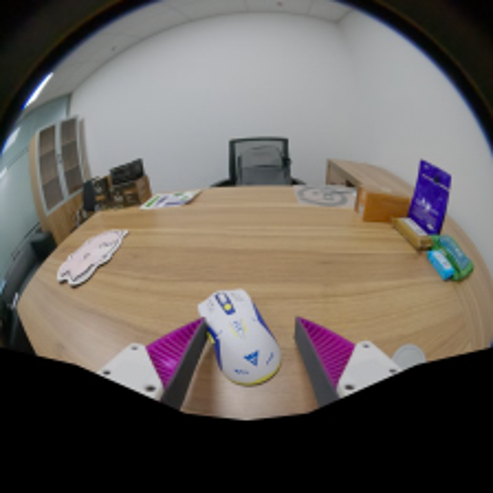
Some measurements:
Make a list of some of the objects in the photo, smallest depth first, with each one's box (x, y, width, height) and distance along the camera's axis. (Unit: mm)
1. white computer mouse: [198, 288, 84, 97], 155 mm
2. brown small box: [354, 185, 58, 37], 376 mm
3. gray printed mat: [293, 185, 64, 24], 533 mm
4. brown small box: [92, 176, 20, 35], 601 mm
5. brown small box: [110, 174, 42, 35], 603 mm
6. colorful paper booklet: [141, 189, 59, 20], 623 mm
7. wooden cabinet: [326, 158, 88, 40], 969 mm
8. black office chair: [211, 136, 95, 51], 1150 mm

